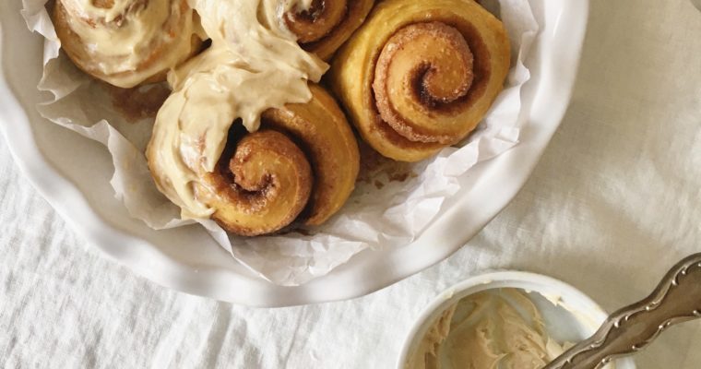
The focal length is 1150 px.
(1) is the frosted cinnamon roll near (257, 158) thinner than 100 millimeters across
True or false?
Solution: True.
